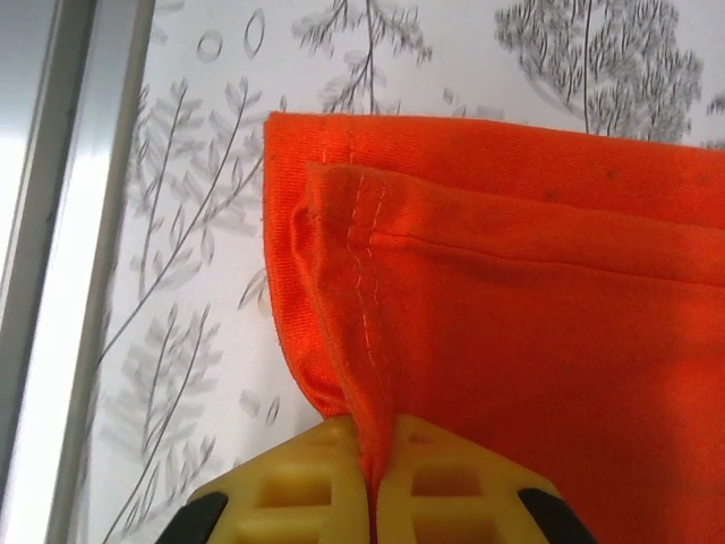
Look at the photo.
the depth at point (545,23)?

Measured from the camera, point (545,23) is 11.7 centimeters away.

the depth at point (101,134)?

Measured from the camera, point (101,134) is 10.1 centimeters away.

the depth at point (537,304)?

Measured from the camera, point (537,304) is 10.3 centimeters away.

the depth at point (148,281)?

Measured from the camera, point (148,281) is 9.9 centimeters away.

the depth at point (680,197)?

Measured from the camera, point (680,197) is 10.9 centimeters away.

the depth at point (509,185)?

Measured from the camera, point (509,185) is 10.5 centimeters away.

